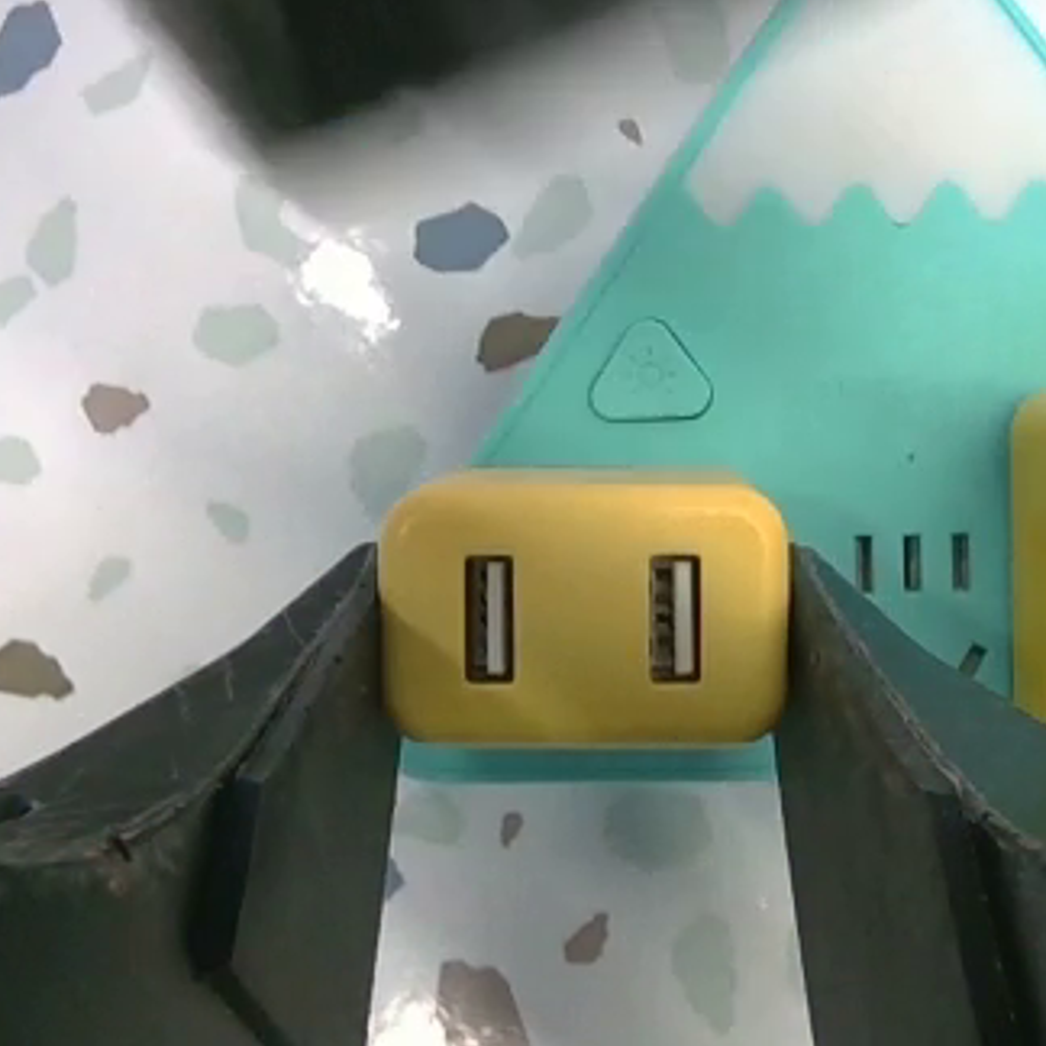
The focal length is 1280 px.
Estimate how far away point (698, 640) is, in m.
0.132
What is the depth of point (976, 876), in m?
0.069
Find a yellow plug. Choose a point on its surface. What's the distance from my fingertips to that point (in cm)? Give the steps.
Where the fingertips would meet: at (588, 579), depth: about 14.9 cm
Yellow plug: at (563, 608), depth: about 13.2 cm
Ahead = object depth - fingertip depth = 13.2 - 14.9 = -1.7 cm
Right of the fingertips: about -0.2 cm
Down from the fingertips: about 0.1 cm
Straight-line distance = sqrt(ahead^2 + right^2 + down^2) = sqrt((-1.7)^2 + (-0.2)^2 + 0.1^2) = 1.7 cm
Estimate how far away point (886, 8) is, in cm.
16.8
